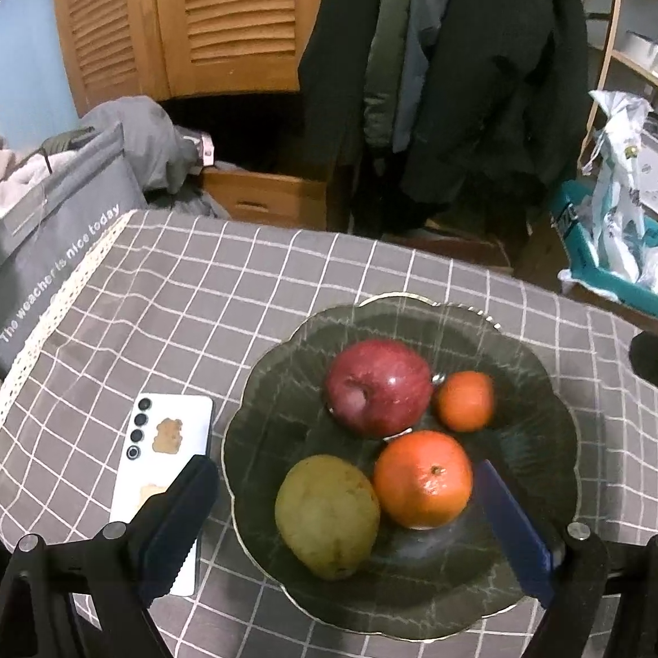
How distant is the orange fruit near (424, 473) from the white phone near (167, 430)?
19.4 cm.
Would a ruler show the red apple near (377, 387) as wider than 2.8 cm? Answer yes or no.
Yes.
